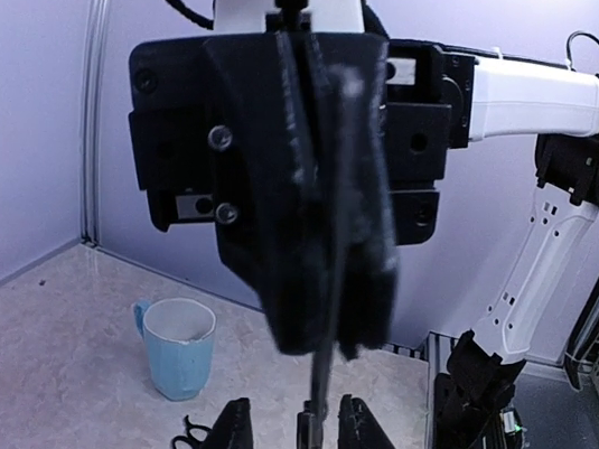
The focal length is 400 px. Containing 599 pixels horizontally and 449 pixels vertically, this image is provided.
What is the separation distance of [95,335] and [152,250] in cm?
29.9

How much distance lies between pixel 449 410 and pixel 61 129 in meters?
0.803

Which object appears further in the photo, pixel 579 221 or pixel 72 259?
pixel 72 259

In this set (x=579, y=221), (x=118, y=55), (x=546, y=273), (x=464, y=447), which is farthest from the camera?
(x=118, y=55)

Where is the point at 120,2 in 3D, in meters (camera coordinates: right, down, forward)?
(-0.343, -0.427, 0.625)

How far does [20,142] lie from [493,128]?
69.9 centimetres

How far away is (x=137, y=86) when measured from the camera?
106 millimetres

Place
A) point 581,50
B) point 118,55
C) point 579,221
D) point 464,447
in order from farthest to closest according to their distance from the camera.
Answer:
point 118,55, point 581,50, point 464,447, point 579,221

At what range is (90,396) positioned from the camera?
0.409 m

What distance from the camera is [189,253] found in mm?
763

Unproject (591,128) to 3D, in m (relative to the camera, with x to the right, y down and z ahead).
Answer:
(0.254, -0.082, 0.271)

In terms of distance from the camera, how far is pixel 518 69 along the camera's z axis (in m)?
0.228

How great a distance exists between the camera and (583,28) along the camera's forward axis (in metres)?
0.447

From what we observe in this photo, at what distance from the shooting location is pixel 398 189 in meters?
0.123

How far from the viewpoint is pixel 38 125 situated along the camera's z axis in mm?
594

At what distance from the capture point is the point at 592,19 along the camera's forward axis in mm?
437

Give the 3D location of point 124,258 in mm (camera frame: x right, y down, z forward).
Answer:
(-352, 69, 745)

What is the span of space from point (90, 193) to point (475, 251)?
0.764 metres

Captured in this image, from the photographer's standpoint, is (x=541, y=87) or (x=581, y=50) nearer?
(x=541, y=87)

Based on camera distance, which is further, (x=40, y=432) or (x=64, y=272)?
(x=64, y=272)

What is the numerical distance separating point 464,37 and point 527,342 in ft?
1.404

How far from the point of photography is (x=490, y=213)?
1.920 ft

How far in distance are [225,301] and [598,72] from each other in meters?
0.728
